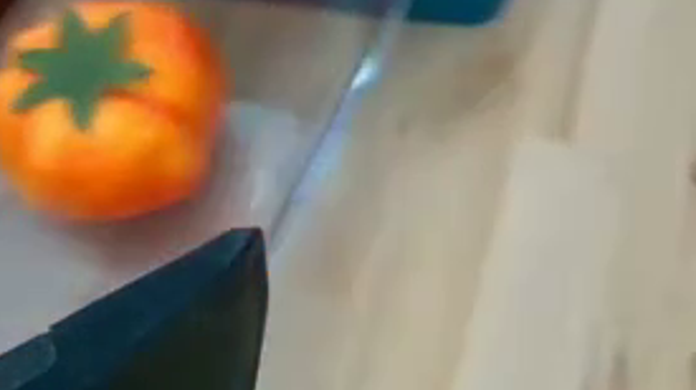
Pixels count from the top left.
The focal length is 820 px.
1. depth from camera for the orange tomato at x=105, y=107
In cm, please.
The camera is 26.6 centimetres from the orange tomato at x=105, y=107.
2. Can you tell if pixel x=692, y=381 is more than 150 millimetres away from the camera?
Yes.
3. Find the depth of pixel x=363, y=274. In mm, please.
Close to 302 millimetres.
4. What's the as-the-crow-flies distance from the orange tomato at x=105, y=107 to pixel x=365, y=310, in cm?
Around 11.1 centimetres.
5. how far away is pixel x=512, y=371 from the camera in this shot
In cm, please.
Roughly 28.2 centimetres.
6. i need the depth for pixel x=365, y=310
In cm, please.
Its depth is about 29.6 centimetres.
